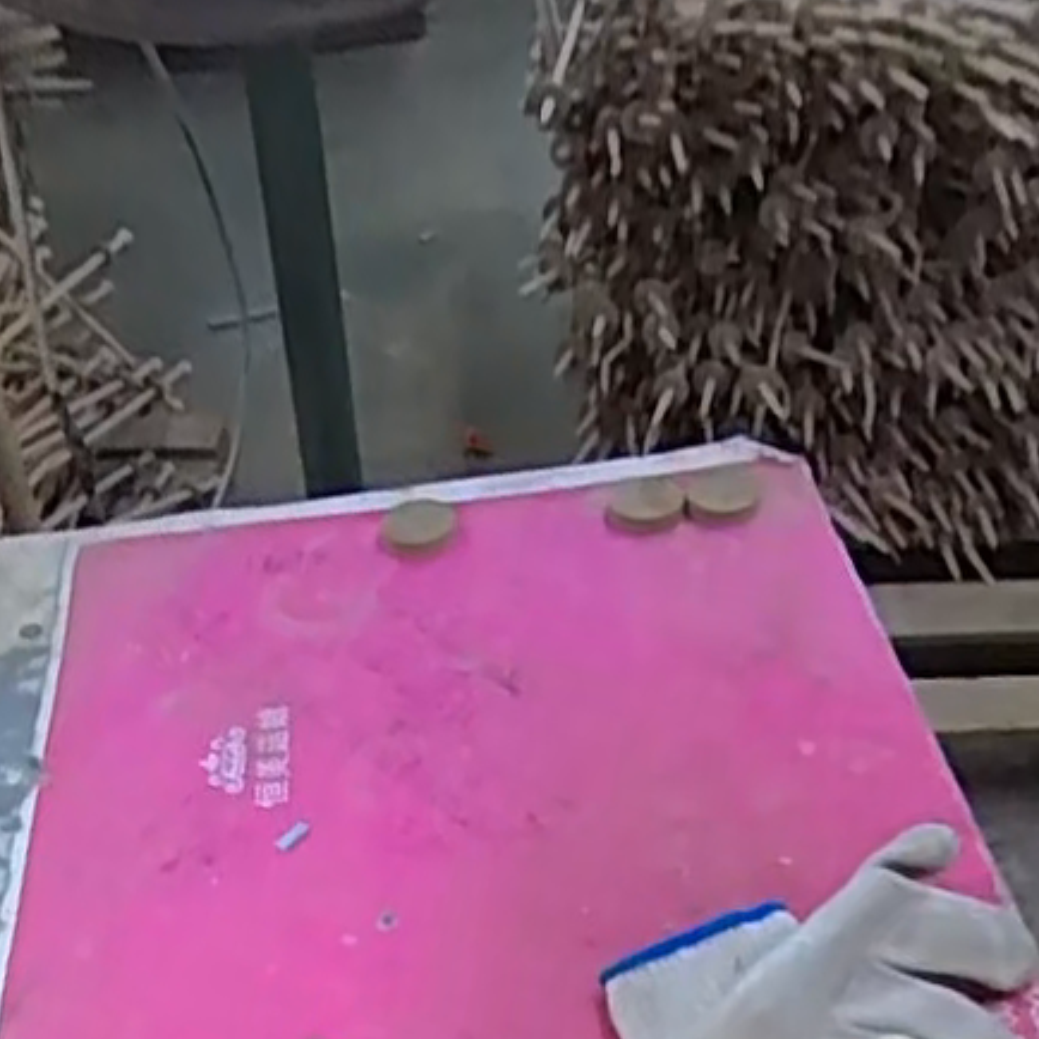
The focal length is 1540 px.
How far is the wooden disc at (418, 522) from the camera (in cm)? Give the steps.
Endpoints: (381, 525), (456, 525)
Actual span ≈ 3.6 cm
Span in the image = 456 − 381 = 75 px
Depth = focal length × actual span / span in the image = 1540 × 3.6 / 75 = 73.9 cm
